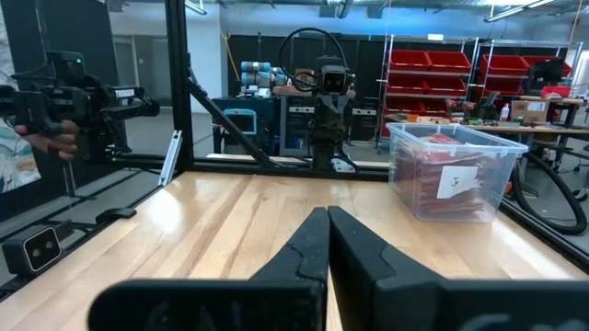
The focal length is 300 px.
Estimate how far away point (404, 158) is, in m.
0.60
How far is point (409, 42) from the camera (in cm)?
444.4
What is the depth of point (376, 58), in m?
4.42
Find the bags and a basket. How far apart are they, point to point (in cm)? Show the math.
Bags: pixel (431, 176), depth ≈ 51.7 cm
Basket: pixel (491, 165), depth ≈ 50.0 cm
Offset in the image plane ≈ 9.8 cm
Depth offset = 51.7 - 50.0 = 1.7 cm
Total distance = sqrt(offset in the image plane^2 + depth offset^2) = sqrt(9.8^2 + 1.7^2) = 9.9 cm
